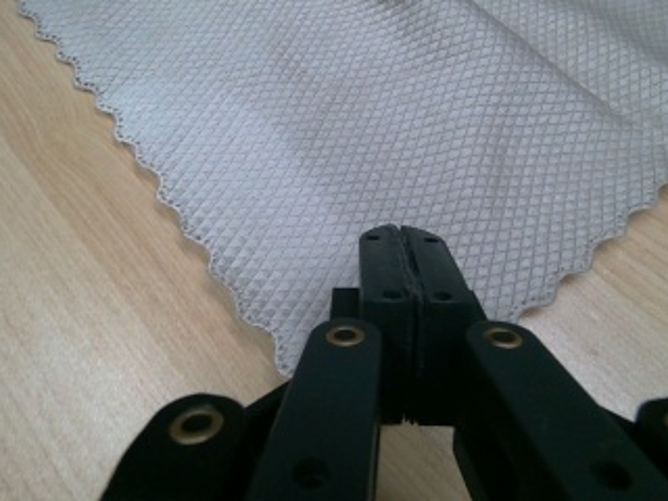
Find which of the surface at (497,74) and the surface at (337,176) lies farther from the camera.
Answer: the surface at (497,74)
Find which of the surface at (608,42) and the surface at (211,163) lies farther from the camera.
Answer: the surface at (608,42)
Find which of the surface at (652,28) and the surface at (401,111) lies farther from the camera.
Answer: the surface at (652,28)
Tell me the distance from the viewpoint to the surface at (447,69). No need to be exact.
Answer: 14 cm
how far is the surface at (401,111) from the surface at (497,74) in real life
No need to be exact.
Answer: 4 cm
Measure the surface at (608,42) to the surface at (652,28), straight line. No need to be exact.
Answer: 2 cm
